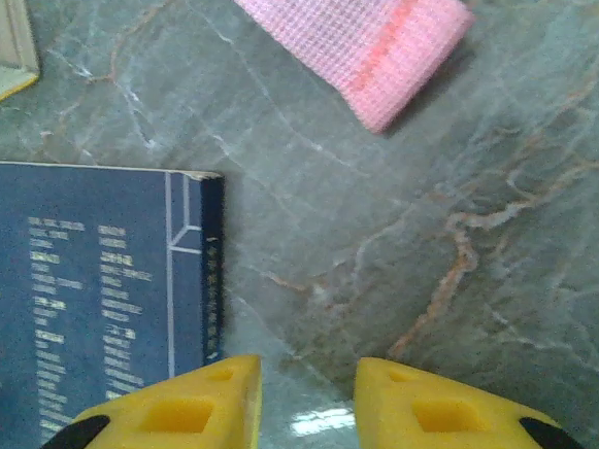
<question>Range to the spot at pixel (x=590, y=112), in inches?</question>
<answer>Approximately 2.6 inches</answer>
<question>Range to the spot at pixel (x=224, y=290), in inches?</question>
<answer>Approximately 4.1 inches</answer>
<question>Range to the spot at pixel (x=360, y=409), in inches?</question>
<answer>Approximately 3.5 inches</answer>
